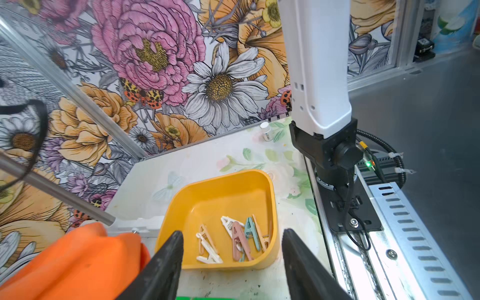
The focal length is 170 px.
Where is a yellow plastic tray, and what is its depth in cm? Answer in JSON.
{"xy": [220, 187], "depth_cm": 39.9}
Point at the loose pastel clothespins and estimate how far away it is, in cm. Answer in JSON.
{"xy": [237, 241], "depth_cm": 32.0}
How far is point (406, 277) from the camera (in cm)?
21.4
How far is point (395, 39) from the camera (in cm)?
43.5
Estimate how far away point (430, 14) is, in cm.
40.2
